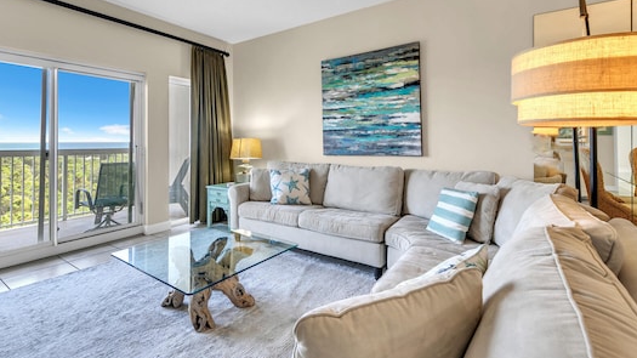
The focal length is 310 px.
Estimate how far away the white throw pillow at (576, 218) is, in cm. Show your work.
Edge pixels: (521, 216), (624, 256)
Actual size: about 37.9 cm
Apparent size = sqrt((624 - 521)^2 + (256 - 216)^2) = 110 px
Distance = focal length * actual size / apparent size = 310 * 37.9 / 110 = 106.8 cm
